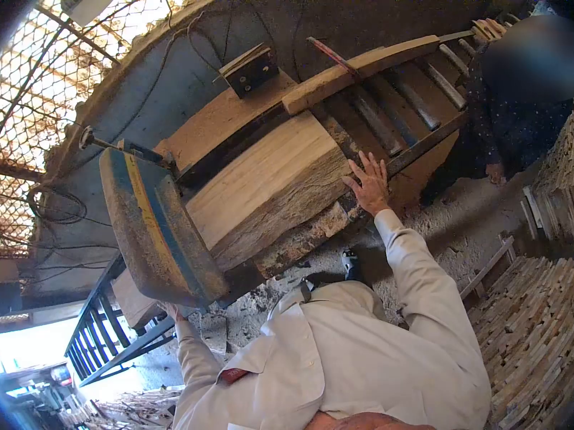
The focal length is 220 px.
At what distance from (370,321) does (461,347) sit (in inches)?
6.59

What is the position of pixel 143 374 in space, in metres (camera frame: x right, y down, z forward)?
(-1.989, 2.133, 1.912)

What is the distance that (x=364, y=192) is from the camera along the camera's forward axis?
557mm

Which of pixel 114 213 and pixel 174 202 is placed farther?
pixel 174 202

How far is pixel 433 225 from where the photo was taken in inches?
53.72

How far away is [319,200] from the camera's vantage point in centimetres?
60.8

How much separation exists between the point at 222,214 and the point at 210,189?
9.8cm

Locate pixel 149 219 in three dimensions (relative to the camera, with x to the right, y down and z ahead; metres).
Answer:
(-0.343, 0.008, 0.469)

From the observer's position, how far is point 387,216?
19.88 inches

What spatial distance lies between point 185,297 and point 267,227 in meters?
0.299

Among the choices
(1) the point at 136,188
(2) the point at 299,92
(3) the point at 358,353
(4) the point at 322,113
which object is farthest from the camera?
(4) the point at 322,113

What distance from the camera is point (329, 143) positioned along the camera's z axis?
1.983 feet

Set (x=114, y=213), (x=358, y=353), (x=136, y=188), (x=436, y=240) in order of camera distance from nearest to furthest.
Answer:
(x=358, y=353) → (x=114, y=213) → (x=136, y=188) → (x=436, y=240)

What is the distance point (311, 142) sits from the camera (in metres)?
0.612

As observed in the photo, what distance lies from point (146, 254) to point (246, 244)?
0.992ft

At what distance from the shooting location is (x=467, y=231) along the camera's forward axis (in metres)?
1.319

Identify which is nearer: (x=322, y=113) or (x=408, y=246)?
(x=408, y=246)

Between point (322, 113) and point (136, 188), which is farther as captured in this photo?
point (322, 113)

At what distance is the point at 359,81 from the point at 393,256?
2.039 ft

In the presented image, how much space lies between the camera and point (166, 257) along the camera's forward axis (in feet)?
1.488

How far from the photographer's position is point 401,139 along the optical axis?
606 mm

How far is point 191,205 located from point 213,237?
0.137m

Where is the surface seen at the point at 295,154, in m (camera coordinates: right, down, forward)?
(0.023, -0.174, 0.617)
